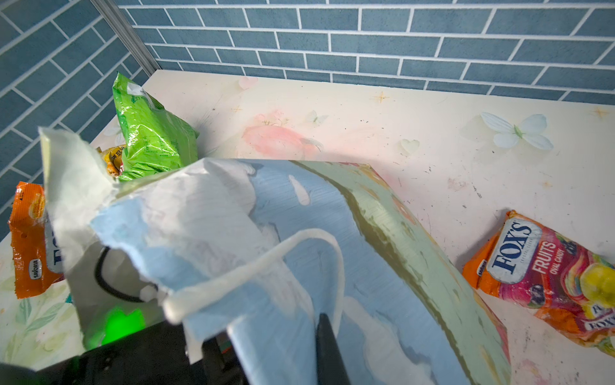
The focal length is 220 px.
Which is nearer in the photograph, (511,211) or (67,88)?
(511,211)

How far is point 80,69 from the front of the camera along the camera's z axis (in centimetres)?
52.5

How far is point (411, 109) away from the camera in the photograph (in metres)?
0.450

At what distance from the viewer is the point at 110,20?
553 millimetres

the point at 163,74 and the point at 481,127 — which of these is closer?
the point at 481,127

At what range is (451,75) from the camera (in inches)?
17.59

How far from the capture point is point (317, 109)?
1.583ft

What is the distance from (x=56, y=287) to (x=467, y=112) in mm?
804

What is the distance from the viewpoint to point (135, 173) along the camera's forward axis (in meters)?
0.329

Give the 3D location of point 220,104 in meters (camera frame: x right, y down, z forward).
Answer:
(-0.223, -0.221, 0.536)

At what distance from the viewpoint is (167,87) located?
60.3 cm

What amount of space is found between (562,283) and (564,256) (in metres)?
0.035

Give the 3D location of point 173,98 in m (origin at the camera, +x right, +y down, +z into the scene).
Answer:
(-0.365, -0.250, 0.575)

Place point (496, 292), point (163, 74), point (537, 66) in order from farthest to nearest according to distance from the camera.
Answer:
point (163, 74)
point (537, 66)
point (496, 292)

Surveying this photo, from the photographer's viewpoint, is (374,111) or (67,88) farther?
(67,88)

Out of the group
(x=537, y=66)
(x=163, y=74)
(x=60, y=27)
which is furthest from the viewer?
(x=163, y=74)

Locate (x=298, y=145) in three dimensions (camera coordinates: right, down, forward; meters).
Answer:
(-0.025, -0.102, 0.441)

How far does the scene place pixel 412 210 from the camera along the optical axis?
349 millimetres

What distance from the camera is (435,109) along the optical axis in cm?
44.1

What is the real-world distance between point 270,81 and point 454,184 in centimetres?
47.2

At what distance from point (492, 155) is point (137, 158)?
0.592m

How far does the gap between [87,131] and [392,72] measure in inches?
30.21

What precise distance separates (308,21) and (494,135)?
0.416m
